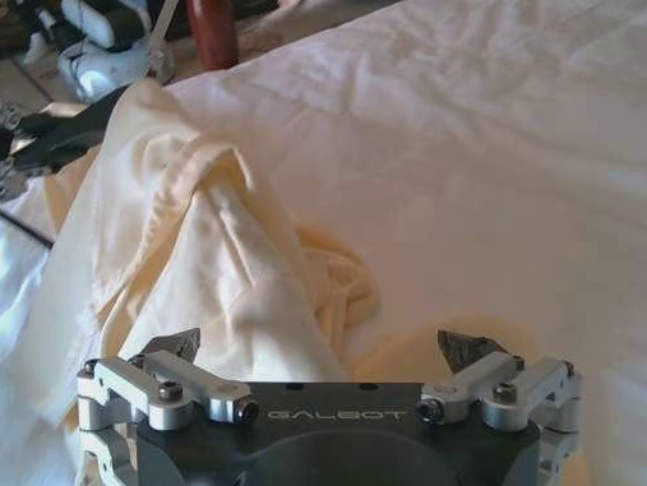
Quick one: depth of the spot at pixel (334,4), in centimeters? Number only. 376.3
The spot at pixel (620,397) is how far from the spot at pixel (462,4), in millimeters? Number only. 1024
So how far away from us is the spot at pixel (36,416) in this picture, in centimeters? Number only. 41.1
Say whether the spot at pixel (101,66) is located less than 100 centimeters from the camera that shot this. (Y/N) N
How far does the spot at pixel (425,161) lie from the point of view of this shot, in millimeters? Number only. 627
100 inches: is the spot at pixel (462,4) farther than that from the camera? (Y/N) N
